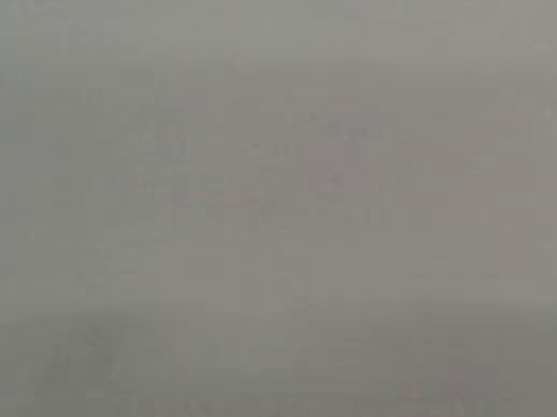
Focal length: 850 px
How far from the camera would you say point (37, 200) is? In inches, please. Number only.
8.5
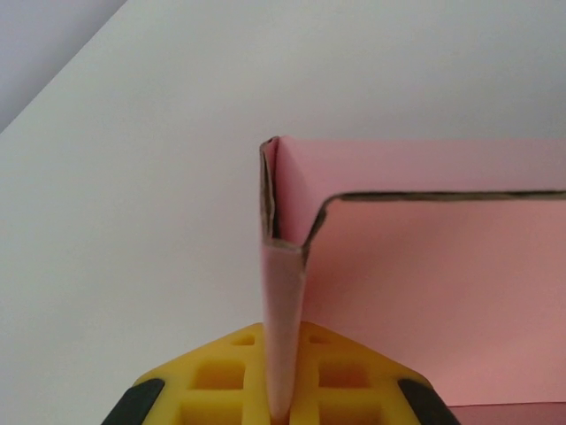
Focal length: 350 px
How far from the camera would you say point (160, 157) is? In inches, please. Number only.
11.7
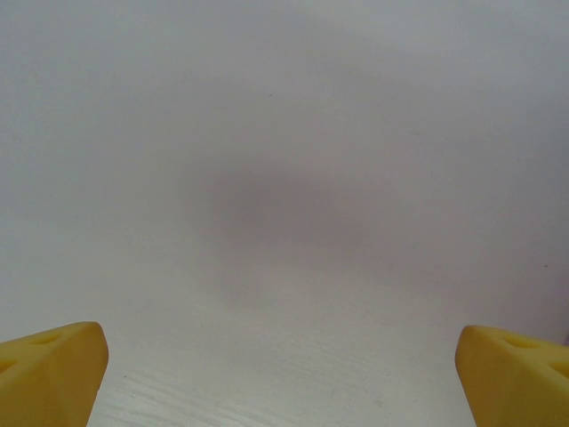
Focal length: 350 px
How far from the camera would you say point (401, 402) is? In inches, please. Number only.
8.0
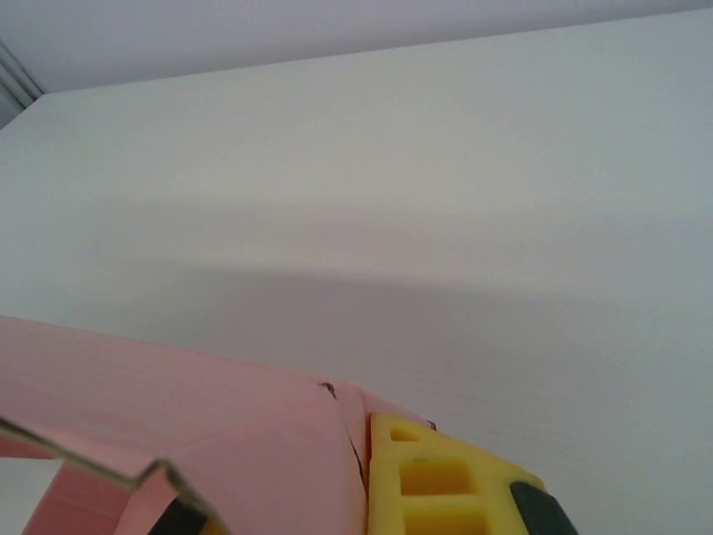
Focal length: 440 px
How far from the camera would you say point (320, 304) is? In inches, please. Number only.
9.7
